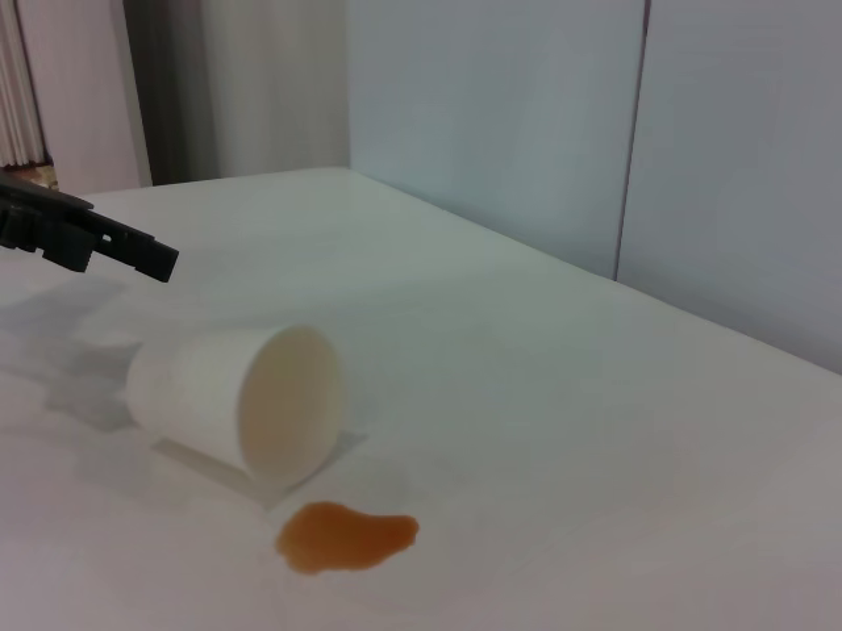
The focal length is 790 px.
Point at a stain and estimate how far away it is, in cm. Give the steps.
Location: (346, 538)
Edge pixels: (275, 541), (419, 529)
Span in pixels = √((419 - 275)² + (541 - 529)²) = 144 px
Real span ≈ 6.1 cm
Distance = focal length · real span / span in pixels = 790 · 6.1 / 144 = 33.5 cm
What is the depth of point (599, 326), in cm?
55.1
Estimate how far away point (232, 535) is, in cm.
33.7
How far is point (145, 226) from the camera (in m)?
0.719
